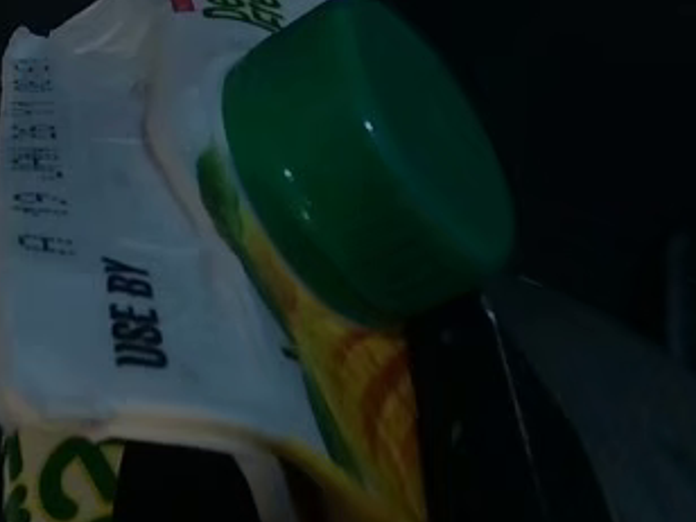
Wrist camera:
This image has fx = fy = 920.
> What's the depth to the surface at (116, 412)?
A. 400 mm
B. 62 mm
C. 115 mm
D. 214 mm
B.
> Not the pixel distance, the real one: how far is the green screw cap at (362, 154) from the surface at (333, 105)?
5 mm
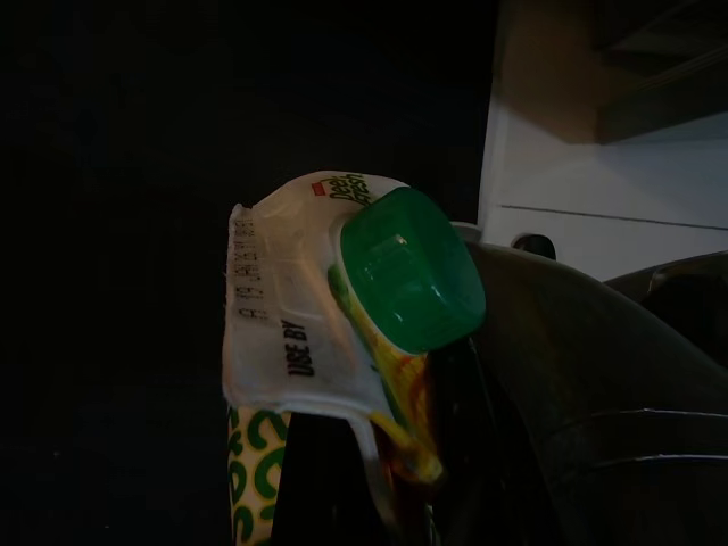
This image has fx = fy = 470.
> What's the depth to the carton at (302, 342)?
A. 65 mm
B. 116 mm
A.
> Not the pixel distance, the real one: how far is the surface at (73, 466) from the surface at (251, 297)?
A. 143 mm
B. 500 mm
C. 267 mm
B.
